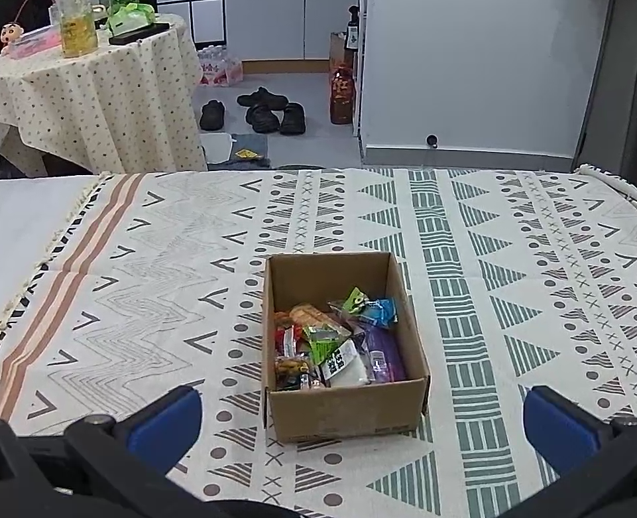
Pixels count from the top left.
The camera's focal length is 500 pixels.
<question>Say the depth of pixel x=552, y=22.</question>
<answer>152.3 cm.</answer>
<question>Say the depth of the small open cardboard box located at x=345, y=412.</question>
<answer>44.2 cm.</answer>
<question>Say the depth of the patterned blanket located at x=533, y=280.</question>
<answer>67.2 cm.</answer>
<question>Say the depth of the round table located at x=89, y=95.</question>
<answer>92.2 cm.</answer>
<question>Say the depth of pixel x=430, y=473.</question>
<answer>44.7 cm.</answer>
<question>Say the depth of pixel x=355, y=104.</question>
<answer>210.5 cm.</answer>
